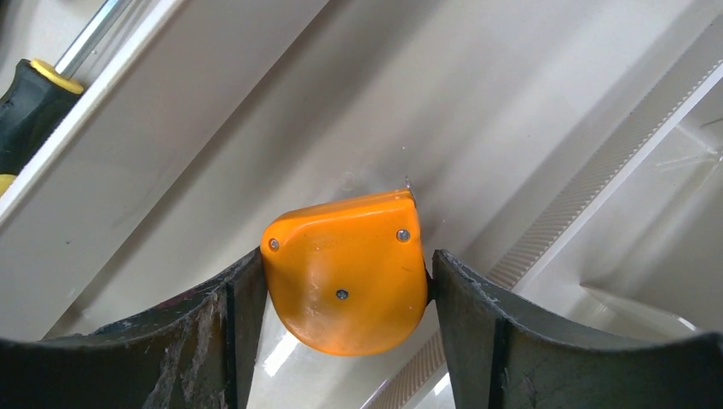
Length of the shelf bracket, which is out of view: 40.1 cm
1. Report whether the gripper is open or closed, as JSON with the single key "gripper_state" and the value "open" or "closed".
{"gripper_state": "open"}
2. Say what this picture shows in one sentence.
Two black gripper fingers are on either side of an orange tape measure in a pale, divided tray or drawer, with part of a black and yellow handled tool in the next compartment.
3. Are my finger tips less than 0.037 metres off from the orange tape measure seen at [349, 272]? Yes or no?
yes
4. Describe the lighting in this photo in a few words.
Bright, with soft shadows and reflections
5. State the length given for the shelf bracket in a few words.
40.1 cm
